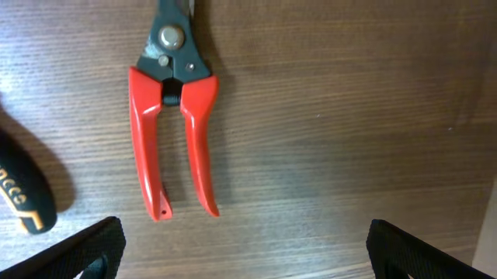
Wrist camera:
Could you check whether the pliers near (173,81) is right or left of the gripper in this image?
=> left
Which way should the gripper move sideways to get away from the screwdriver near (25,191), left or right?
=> right
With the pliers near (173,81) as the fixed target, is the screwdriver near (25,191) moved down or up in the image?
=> up
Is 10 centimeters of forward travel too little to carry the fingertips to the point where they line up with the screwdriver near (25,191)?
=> Nope
